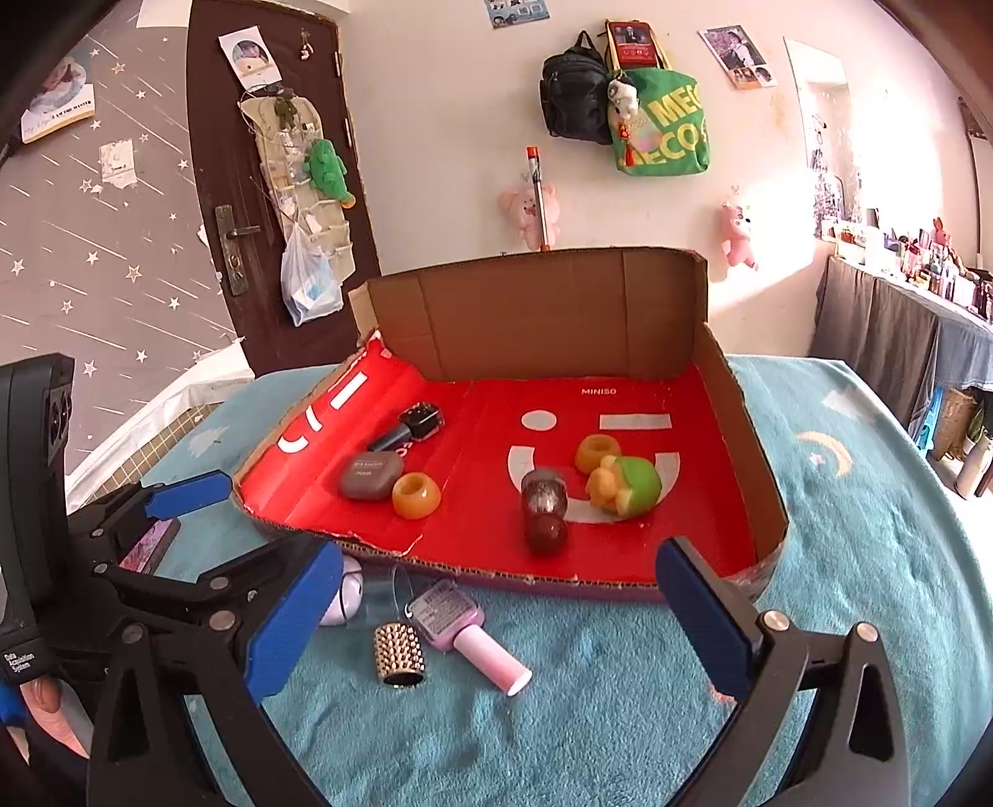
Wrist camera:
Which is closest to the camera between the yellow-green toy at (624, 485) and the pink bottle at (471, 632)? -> Pretty sure it's the pink bottle.
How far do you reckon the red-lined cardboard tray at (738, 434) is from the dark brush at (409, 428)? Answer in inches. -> That's roughly 10.8 inches.
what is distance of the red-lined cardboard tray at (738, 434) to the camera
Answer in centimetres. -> The camera is 20.8 centimetres from the red-lined cardboard tray at (738, 434).
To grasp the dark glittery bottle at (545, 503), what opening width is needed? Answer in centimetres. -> The dark glittery bottle at (545, 503): about 2.8 centimetres.
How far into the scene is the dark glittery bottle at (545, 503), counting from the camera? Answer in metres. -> About 0.234 metres.
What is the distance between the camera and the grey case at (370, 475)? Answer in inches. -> I'd say 11.5 inches.
